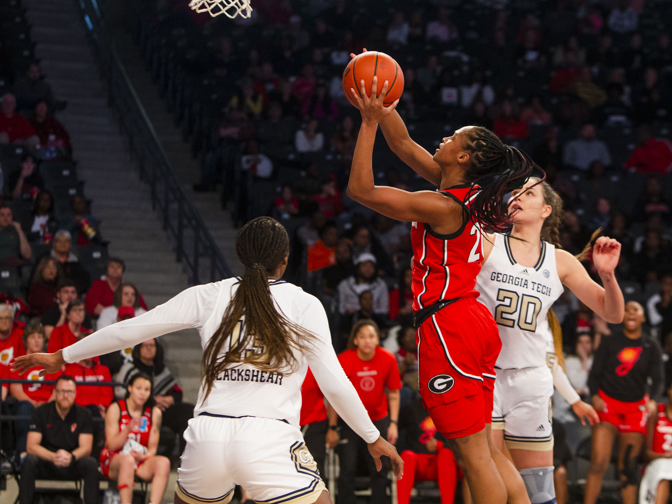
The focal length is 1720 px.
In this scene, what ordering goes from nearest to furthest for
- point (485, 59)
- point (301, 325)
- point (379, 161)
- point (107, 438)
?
point (301, 325) → point (107, 438) → point (379, 161) → point (485, 59)

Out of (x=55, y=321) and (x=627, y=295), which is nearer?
(x=55, y=321)

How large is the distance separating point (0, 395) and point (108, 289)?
3740 millimetres

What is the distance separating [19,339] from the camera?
1535 centimetres

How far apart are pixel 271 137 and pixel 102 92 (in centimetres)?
415

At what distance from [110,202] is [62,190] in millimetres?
2297

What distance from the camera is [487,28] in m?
31.5

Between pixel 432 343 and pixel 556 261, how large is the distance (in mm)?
1652

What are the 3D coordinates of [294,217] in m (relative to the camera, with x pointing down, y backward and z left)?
(-0.44, -21.96, 0.53)

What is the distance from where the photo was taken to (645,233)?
21142mm

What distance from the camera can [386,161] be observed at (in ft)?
80.1

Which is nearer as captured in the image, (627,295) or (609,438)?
(609,438)

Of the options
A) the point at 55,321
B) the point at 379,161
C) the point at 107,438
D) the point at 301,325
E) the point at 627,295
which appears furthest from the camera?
the point at 379,161

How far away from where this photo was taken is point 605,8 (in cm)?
3212

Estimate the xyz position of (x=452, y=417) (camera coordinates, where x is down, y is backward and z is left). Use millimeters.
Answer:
(692, -7176, -487)

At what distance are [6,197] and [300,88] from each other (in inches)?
314

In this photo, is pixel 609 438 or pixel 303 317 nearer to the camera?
pixel 303 317

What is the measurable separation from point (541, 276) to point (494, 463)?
146cm

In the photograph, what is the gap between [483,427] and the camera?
723 cm

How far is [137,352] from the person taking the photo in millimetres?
15786

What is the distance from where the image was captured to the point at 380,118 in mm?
6929

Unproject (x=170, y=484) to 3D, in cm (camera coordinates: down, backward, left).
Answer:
(202, -1492, 144)

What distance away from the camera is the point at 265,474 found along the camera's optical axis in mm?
5930
